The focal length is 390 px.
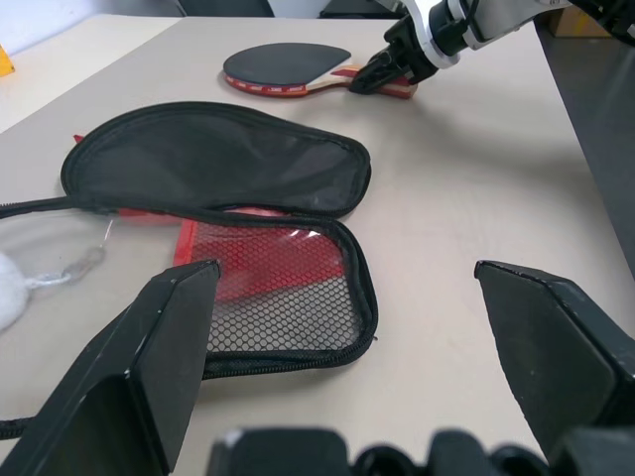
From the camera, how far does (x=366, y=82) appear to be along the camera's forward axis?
0.452 m

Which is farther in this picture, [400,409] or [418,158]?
[418,158]

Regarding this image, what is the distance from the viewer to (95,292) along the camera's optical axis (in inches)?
10.44

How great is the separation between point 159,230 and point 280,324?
0.144 meters

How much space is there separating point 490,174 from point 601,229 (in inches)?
3.63

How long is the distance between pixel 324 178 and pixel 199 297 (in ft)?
0.875

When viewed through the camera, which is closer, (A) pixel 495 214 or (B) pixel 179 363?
(B) pixel 179 363

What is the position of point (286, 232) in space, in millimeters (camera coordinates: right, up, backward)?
(-23, 4, -282)

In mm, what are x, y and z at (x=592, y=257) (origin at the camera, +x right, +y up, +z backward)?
(185, -13, -264)

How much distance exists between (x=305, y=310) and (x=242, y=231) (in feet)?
0.260

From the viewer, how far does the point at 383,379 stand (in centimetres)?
21.0

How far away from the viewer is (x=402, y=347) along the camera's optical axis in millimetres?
223

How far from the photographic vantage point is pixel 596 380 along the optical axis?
0.061m

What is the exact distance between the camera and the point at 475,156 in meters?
0.354

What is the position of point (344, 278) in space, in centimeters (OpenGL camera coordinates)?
(1.7, -2.6, -25.6)

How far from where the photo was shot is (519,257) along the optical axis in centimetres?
26.8

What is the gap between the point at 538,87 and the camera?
1.428 feet

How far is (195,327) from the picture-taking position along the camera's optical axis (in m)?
0.085

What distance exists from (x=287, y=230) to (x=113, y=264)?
12.8cm

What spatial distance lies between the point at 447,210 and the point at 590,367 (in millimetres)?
255

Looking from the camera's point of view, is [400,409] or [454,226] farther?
[454,226]

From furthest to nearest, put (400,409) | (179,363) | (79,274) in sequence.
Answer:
(79,274)
(400,409)
(179,363)

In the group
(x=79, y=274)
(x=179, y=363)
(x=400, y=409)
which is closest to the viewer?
(x=179, y=363)
